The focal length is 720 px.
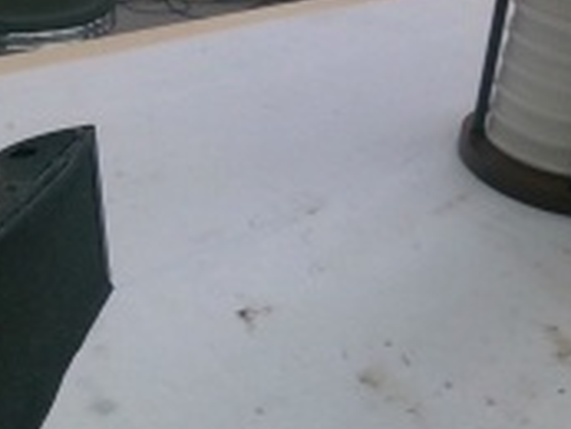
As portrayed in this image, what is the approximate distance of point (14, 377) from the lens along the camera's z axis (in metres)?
0.078

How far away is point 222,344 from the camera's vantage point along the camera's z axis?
24.9 cm

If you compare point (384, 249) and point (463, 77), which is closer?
point (384, 249)

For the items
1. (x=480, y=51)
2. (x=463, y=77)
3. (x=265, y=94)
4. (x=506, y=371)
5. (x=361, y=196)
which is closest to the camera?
(x=506, y=371)

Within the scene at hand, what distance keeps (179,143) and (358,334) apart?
155 mm

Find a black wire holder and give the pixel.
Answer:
(556, 176)

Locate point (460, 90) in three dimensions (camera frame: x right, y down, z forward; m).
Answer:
(0.112, -0.079, 0.451)

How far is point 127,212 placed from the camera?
1.020ft

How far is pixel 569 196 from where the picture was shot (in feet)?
1.082

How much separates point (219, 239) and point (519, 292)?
12.3 centimetres

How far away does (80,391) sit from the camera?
0.750ft

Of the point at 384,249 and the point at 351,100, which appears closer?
the point at 384,249

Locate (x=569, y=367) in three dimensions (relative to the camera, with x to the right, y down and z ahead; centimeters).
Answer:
(9.9, 5.3, 25.1)

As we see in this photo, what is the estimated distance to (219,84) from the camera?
0.431m

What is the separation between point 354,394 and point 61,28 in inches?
40.97

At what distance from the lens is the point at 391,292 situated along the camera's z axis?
10.96 inches

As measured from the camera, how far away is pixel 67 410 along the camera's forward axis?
222 mm
